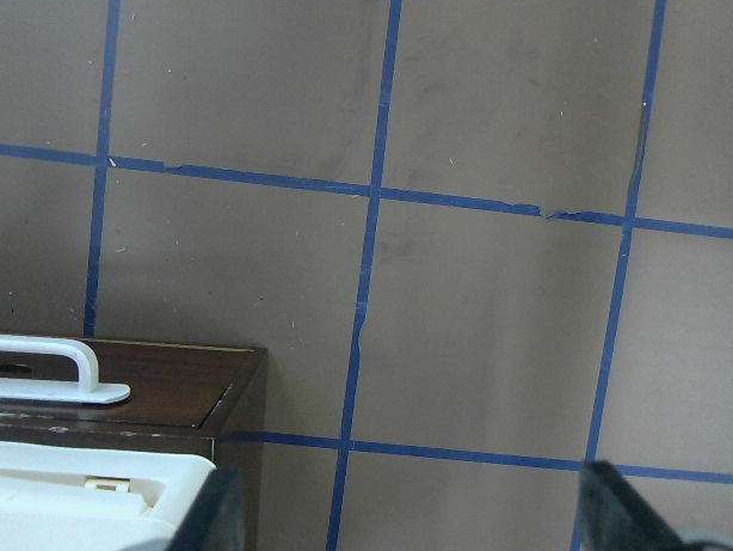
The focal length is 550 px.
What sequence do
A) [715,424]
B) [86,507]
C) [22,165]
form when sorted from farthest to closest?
1. [715,424]
2. [22,165]
3. [86,507]

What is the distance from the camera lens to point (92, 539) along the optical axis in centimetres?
24.0

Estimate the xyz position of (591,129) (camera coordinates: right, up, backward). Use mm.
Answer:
(204, 132, -502)

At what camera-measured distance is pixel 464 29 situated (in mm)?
488

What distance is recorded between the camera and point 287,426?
51.8 cm

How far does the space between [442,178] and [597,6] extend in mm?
204

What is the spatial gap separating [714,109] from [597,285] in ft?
0.627

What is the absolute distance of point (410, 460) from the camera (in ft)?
1.728

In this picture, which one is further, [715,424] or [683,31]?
[715,424]

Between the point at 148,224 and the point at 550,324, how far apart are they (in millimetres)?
379

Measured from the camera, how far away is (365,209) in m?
0.501

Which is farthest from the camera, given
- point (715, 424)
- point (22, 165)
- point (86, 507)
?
point (715, 424)

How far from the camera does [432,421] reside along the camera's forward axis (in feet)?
1.718

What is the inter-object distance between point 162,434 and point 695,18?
21.70 inches

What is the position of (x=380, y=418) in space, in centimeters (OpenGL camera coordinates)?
(1.3, -13.5, -52.1)

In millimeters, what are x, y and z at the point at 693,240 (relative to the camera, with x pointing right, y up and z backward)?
(305, 32, -517)

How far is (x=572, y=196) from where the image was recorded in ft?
1.666

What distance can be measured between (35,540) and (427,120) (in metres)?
0.412

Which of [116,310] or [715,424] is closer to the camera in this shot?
[116,310]

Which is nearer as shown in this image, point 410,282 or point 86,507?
point 86,507

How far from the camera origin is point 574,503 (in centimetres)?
53.9

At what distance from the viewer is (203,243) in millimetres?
498

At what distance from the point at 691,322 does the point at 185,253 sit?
0.476 m
